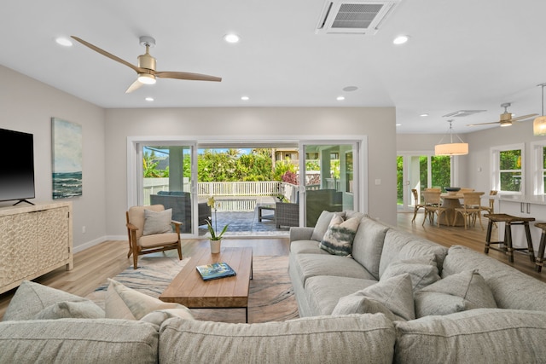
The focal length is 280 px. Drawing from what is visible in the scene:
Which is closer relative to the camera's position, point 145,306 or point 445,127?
point 145,306

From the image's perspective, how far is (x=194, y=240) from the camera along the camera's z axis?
550 centimetres

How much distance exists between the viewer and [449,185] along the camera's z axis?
9.42m

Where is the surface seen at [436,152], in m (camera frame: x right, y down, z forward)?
(4.27, -0.78, 7.39)

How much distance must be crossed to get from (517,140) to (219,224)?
322 inches

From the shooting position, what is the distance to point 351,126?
561 cm

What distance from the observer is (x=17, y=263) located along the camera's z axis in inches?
118

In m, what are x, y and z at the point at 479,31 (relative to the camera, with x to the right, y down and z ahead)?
(2.02, -1.47, 2.77)

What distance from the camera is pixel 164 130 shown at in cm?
554

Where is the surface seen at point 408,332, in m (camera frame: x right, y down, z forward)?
(0.40, 0.44, 0.83)

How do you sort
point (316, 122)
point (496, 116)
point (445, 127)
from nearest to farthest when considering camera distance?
point (316, 122) < point (496, 116) < point (445, 127)

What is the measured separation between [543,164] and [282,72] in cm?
730

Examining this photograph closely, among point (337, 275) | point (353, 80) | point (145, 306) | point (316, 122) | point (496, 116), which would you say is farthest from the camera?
point (496, 116)

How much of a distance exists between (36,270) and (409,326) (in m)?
3.95

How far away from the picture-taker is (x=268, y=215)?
28.2 feet

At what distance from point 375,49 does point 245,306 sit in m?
2.94

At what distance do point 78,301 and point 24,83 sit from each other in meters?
4.15

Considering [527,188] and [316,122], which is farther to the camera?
[527,188]

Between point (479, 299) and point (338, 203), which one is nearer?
point (479, 299)

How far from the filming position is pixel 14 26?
262 centimetres

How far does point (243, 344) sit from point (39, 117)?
4758mm

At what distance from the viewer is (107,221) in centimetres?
551

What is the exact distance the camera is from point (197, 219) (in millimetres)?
5688
